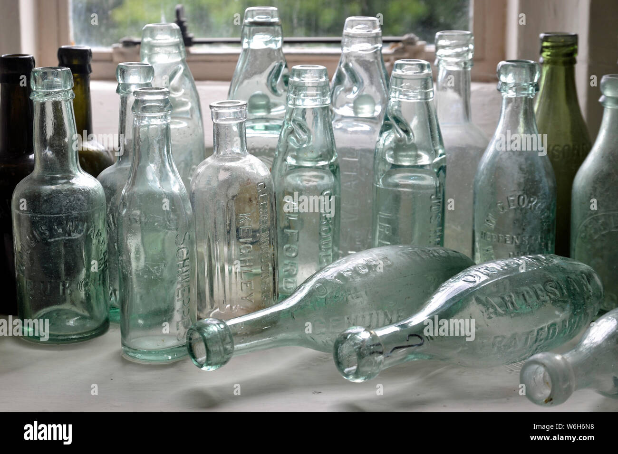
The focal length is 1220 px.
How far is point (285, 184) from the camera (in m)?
0.913
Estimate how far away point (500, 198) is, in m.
0.912
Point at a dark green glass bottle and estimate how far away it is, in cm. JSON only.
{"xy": [560, 123], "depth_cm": 96.1}
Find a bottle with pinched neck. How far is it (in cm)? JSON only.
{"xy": [121, 169], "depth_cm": 88.7}
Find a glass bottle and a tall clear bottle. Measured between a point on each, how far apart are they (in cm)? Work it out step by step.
Glass bottle: at (333, 304), depth: about 82.7 cm
Tall clear bottle: at (154, 241), depth: about 83.4 cm
Gap across the image: about 12.9 cm
Depth gap = 83.4 - 82.7 = 0.7 cm
Straight-line distance = sqrt(gap across the image^2 + depth gap^2) = sqrt(12.9^2 + 0.7^2) = 12.9 cm
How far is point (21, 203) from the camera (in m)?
0.849
